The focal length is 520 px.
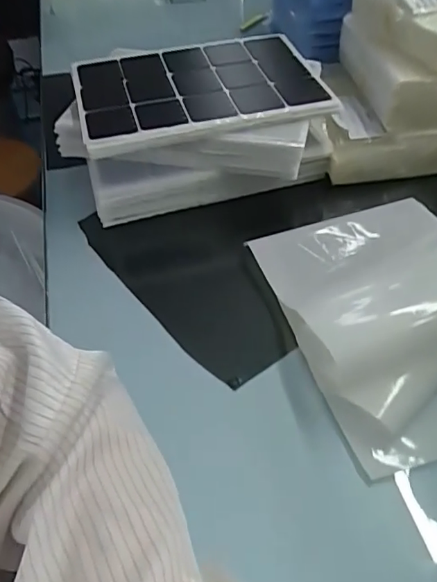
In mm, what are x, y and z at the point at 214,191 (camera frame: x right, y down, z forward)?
(-4, -112, 587)

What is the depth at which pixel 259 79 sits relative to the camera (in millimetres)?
599

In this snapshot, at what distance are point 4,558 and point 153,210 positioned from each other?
0.371 metres

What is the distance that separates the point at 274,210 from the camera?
24.45 inches

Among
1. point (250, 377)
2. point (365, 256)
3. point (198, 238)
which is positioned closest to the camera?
point (250, 377)

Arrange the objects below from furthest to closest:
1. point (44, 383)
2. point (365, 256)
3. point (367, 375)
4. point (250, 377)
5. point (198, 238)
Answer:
1. point (198, 238)
2. point (365, 256)
3. point (250, 377)
4. point (367, 375)
5. point (44, 383)

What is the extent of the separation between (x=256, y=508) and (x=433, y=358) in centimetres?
22.9

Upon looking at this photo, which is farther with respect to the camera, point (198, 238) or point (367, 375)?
point (198, 238)

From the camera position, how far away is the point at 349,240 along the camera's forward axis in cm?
51.9

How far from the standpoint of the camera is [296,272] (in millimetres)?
505

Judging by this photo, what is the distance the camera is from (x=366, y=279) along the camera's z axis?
481 mm

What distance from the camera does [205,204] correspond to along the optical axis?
0.595m

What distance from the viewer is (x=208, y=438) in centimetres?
48.6

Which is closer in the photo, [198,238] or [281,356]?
[281,356]

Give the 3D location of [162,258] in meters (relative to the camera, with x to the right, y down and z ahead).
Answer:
(-0.069, -0.040, 0.644)

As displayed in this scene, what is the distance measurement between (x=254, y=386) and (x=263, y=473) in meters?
0.101

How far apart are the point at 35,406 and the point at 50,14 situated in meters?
1.013

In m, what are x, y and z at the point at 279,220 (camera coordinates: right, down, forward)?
(0.074, -0.086, 0.630)

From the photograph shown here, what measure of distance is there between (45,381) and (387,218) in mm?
392

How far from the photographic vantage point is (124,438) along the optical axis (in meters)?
0.295

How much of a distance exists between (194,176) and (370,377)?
29.7 centimetres

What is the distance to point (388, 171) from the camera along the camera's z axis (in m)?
0.603

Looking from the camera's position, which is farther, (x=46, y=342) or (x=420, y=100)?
(x=420, y=100)
